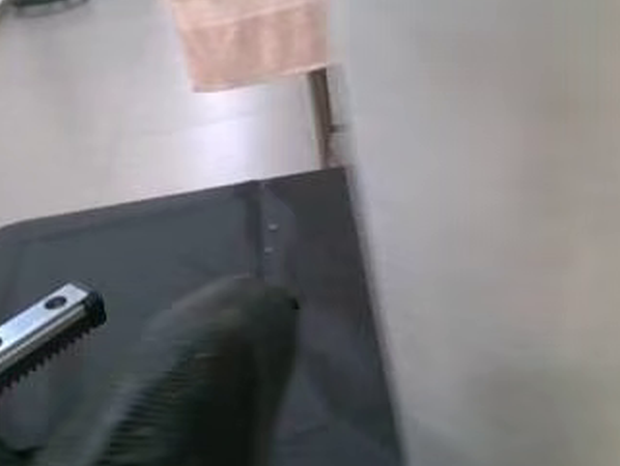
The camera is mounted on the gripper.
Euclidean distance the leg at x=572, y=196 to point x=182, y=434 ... 41 mm
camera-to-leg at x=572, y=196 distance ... 52 mm
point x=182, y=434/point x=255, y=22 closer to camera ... Point x=182, y=434
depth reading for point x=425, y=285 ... 62 mm
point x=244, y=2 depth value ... 1128 mm
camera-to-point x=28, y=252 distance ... 438 mm
